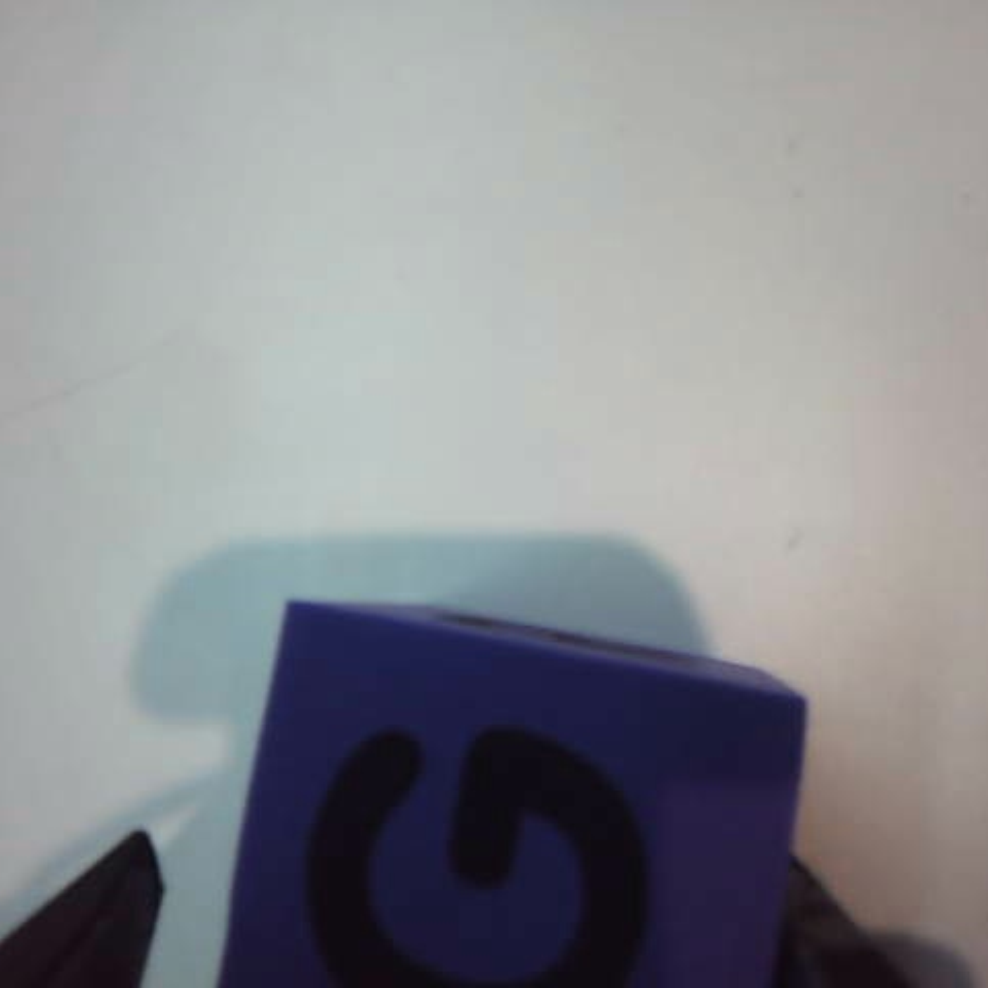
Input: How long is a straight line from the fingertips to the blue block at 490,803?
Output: 0.015 m
